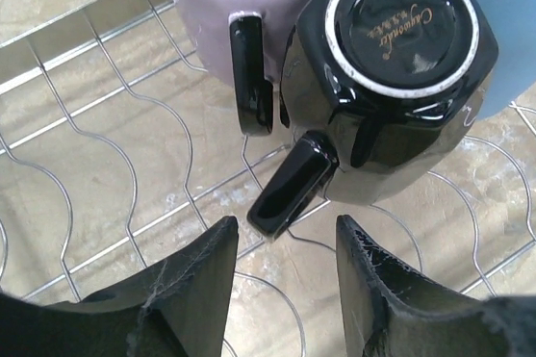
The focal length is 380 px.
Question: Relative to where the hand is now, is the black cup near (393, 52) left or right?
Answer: Right

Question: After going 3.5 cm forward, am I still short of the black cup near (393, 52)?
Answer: Nope

